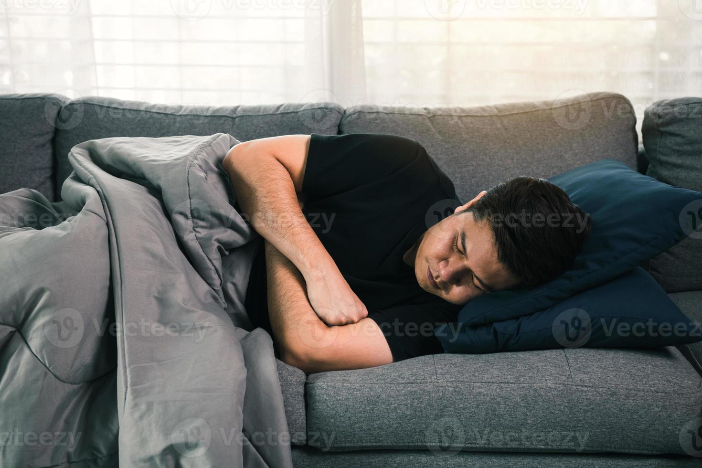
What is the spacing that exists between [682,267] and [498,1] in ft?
4.47

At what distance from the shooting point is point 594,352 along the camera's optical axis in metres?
1.19

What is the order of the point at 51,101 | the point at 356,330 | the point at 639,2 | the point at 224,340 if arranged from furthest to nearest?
1. the point at 639,2
2. the point at 51,101
3. the point at 356,330
4. the point at 224,340

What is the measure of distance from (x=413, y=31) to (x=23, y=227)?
5.82 feet

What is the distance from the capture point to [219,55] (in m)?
2.43

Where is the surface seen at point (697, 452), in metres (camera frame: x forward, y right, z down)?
(1.10, 0.69, 0.44)

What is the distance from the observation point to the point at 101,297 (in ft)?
3.38

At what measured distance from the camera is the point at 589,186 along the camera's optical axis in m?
1.48

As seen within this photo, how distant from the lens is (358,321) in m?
1.31

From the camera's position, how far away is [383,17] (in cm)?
239

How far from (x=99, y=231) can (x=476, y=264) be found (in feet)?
2.68

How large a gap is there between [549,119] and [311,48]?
3.58 ft

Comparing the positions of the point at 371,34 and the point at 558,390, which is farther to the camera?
the point at 371,34

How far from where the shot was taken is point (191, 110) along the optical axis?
184 centimetres

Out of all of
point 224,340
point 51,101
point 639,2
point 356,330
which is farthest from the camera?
point 639,2

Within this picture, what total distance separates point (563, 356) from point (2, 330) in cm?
108

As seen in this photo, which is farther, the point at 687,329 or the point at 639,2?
the point at 639,2

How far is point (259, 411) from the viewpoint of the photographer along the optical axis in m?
1.04

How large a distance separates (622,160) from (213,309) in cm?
138

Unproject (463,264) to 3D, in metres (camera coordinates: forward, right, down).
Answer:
(1.32, 0.27, 0.07)

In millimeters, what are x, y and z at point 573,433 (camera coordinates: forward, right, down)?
(1090, 440, 395)

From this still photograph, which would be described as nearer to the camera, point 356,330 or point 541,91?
point 356,330

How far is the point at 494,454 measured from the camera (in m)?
1.13
